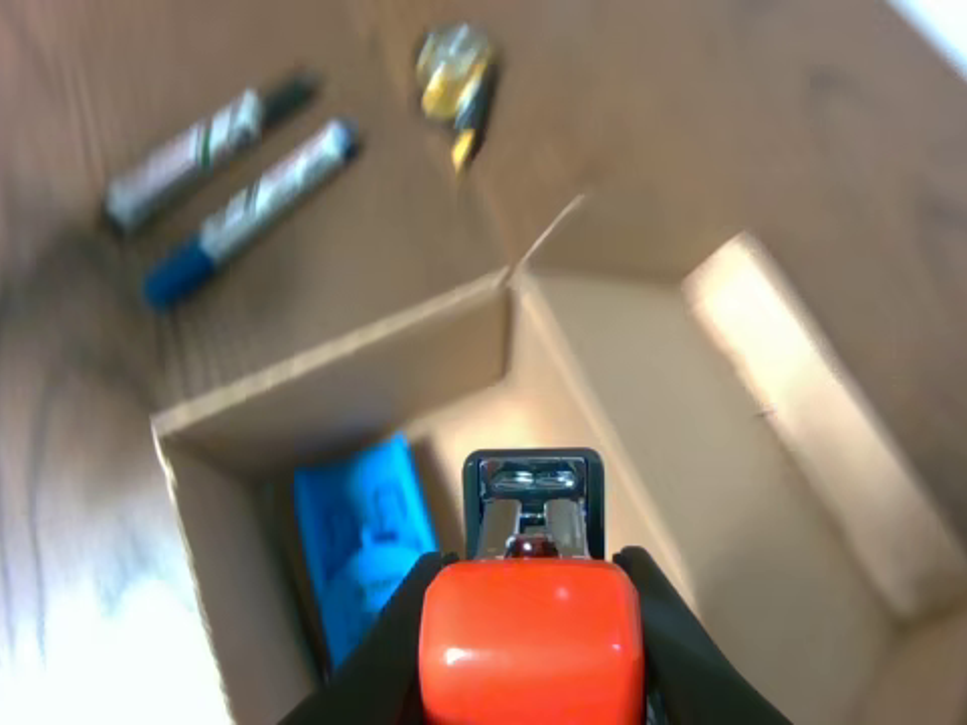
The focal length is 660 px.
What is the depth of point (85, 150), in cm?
36.8
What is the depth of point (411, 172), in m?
0.374
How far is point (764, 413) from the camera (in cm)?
32.7
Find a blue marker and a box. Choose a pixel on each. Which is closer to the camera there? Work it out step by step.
Blue marker: at (232, 228), depth ≈ 33.8 cm
Box: at (635, 349), depth ≈ 27.8 cm
Compare the depths: 27.8 < 33.8
Closer to the camera: box
